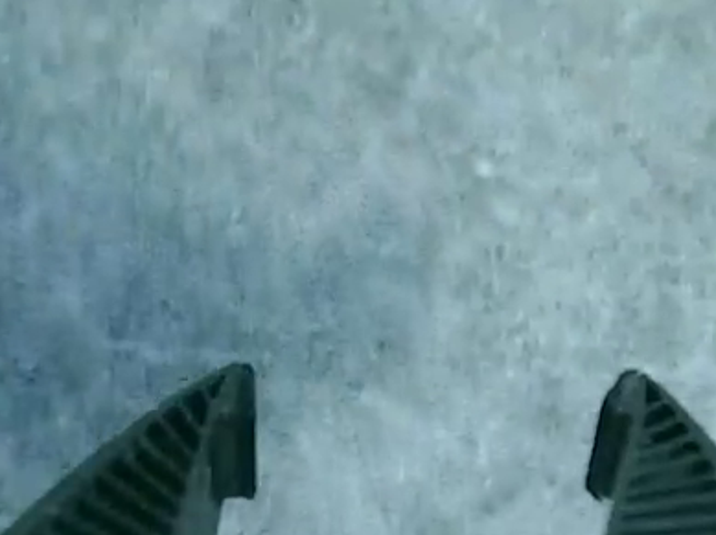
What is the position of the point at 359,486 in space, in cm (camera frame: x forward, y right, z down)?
(17.1, 0.0, 4.4)

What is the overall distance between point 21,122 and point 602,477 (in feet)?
0.437

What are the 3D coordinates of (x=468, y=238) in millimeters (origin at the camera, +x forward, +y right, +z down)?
(184, 24, -6)

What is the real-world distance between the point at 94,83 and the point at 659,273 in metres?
0.130

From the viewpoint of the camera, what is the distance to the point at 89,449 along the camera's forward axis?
16.4 cm

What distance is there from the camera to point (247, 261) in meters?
0.175

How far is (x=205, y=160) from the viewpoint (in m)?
0.178

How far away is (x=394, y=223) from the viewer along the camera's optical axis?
18.2 cm

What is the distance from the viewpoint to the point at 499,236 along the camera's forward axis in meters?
0.185

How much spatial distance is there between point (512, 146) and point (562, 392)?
55 millimetres

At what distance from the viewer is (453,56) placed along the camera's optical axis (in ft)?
0.628

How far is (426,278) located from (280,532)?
0.060m

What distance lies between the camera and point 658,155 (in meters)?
0.194

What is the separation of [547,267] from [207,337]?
7.5 cm

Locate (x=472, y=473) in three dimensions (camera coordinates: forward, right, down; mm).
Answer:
(174, 23, 42)

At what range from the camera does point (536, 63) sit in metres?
0.194

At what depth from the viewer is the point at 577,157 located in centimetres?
19.1

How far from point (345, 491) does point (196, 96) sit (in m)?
0.090
